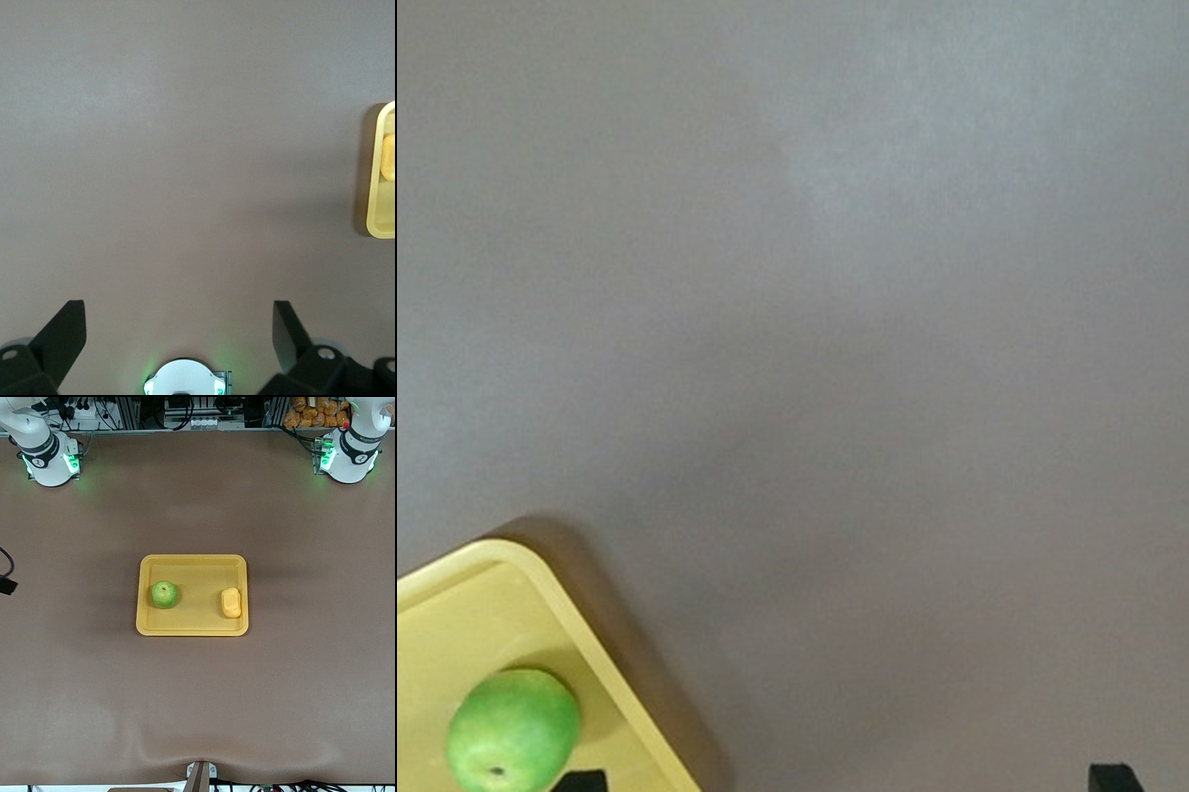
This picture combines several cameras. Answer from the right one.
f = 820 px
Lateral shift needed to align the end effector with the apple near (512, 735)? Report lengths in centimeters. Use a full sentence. In the left-right direction, the apple near (512, 735) is displaced from the claw by 23.2 cm left.
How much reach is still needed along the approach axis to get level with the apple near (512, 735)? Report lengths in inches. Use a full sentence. Depth-wise, along the approach, the apple near (512, 735) lies in front of the fingers by 13.2 in.
